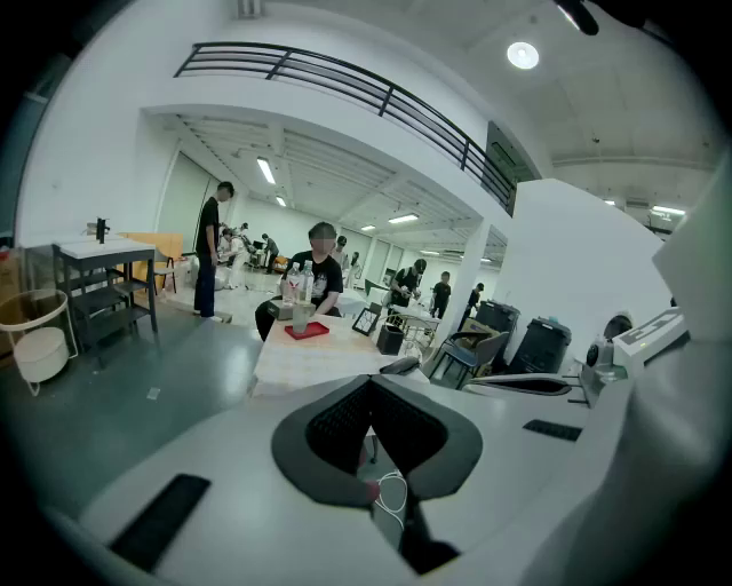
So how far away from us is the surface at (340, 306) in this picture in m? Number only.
2.56

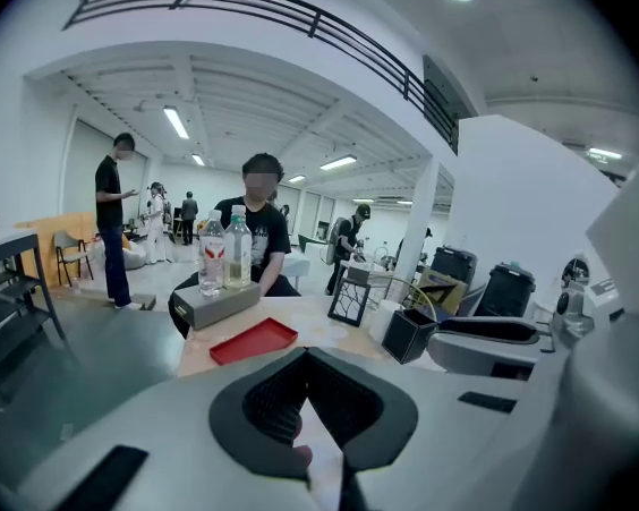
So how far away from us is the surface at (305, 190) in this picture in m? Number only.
5.16

